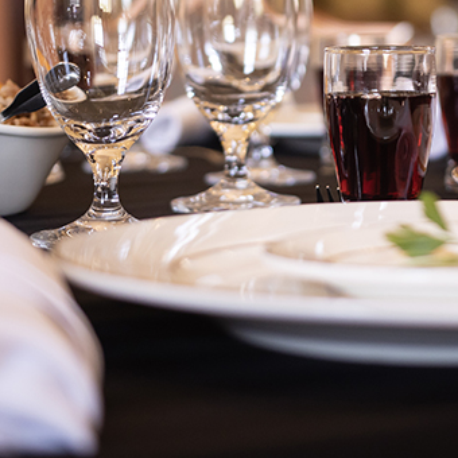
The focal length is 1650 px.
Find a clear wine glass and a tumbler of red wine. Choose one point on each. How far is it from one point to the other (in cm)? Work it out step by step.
Clear wine glass: at (101, 33), depth: about 81.7 cm
Tumbler of red wine: at (380, 119), depth: about 85.1 cm
Difference across the image: about 14.3 cm
Depth difference = 85.1 - 81.7 = 3.4 cm
Straight-line distance = sqrt(difference across the image^2 + depth difference^2) = sqrt(14.3^2 + 3.4^2) = 14.7 cm
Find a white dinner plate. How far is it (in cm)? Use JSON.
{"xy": [453, 330], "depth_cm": 57.3}
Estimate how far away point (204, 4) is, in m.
0.974
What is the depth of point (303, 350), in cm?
59.8
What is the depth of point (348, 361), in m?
0.590
